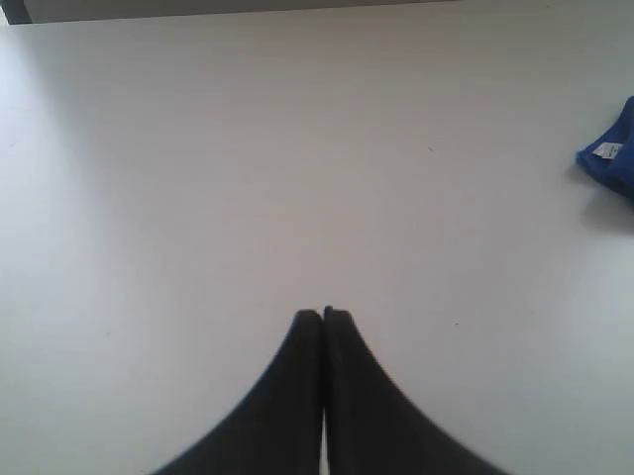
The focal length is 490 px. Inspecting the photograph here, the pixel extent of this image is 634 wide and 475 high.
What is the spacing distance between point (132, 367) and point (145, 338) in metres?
0.02

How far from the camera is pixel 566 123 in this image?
1.370 ft

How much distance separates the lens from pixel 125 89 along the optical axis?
0.48 meters

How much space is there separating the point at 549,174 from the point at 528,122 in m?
0.08

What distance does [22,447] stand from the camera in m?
0.21

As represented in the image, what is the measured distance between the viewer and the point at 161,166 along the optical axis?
37.9 centimetres

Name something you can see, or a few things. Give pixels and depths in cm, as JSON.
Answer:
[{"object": "small white label", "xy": [609, 150], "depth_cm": 35.9}]

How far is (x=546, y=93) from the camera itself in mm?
461

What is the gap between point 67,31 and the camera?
24.25 inches

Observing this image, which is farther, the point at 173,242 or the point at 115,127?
the point at 115,127

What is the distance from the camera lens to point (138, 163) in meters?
0.38

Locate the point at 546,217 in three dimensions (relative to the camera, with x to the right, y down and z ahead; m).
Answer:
(0.152, 0.001, 0.323)

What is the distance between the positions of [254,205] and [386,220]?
92 millimetres

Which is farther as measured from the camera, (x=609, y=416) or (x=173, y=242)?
(x=173, y=242)

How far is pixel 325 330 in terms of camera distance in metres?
0.10

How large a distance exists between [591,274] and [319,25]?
46.5 centimetres

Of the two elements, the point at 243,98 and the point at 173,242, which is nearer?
the point at 173,242

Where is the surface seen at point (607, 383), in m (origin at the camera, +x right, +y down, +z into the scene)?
(0.137, 0.079, 0.231)
